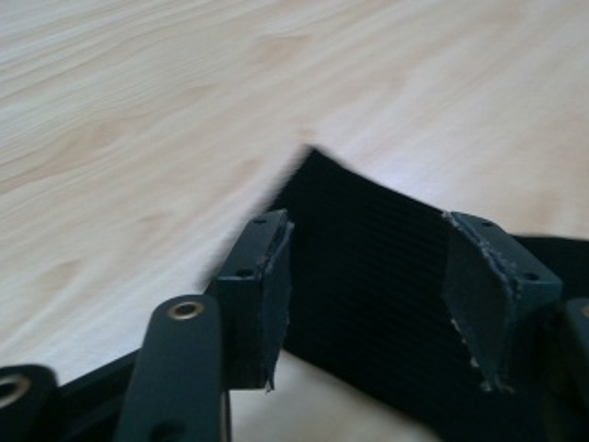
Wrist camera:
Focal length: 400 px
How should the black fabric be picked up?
Pinch it gently by an edge or corner and lift slowly so it doesn't slip or bunch up.
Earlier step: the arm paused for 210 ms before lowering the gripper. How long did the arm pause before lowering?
The arm paused for 210 ms before lowering the gripper.
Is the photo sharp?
No, the photo is rather soft, with noticeable blur in places.
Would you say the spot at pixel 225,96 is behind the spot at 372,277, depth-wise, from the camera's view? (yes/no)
Yes
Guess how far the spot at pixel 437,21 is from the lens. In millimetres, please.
249 millimetres
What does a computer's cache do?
It keeps frequently used data close at hand so it can be accessed faster.
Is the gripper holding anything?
Nothing clearly gripped; jaws are open over black fabric
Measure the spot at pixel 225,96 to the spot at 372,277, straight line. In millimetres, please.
126 millimetres
